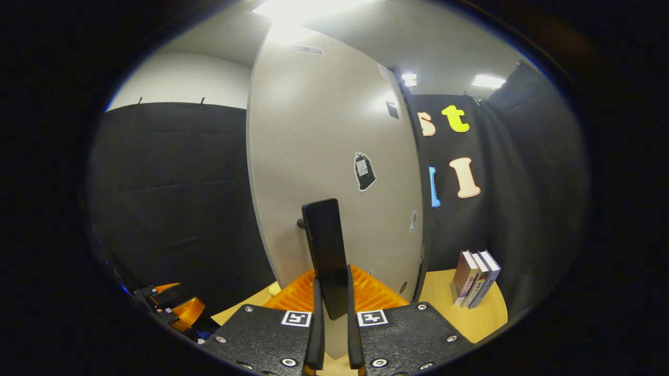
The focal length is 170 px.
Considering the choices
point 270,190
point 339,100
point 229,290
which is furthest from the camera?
point 229,290

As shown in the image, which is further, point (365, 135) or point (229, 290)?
point (229, 290)

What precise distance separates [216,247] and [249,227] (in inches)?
11.11

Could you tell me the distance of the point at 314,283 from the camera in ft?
0.369

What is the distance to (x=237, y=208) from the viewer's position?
0.956m

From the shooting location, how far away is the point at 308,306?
84 mm

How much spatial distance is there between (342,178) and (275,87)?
0.407 feet

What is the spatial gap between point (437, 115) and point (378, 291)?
1.247 meters

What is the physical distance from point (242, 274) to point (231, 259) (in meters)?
0.151

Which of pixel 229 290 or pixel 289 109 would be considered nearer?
pixel 289 109

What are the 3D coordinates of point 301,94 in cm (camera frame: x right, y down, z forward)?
(-3.4, -11.1, 14.1)

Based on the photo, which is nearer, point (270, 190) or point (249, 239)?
point (270, 190)

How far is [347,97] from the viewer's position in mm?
176

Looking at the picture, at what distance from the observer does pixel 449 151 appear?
87.2 cm

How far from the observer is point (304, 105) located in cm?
14.2

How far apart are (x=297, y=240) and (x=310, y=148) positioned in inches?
3.65

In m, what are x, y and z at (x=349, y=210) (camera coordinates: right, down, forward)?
(0.014, 0.022, 0.172)

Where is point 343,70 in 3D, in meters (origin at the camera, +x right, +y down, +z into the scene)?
(0.011, -0.192, 0.178)

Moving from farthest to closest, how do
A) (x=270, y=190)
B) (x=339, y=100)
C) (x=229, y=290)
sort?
1. (x=229, y=290)
2. (x=339, y=100)
3. (x=270, y=190)

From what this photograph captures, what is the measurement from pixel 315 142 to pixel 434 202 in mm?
985

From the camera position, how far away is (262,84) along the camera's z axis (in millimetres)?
115

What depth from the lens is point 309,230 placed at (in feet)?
0.394

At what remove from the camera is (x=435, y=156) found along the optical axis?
911 millimetres
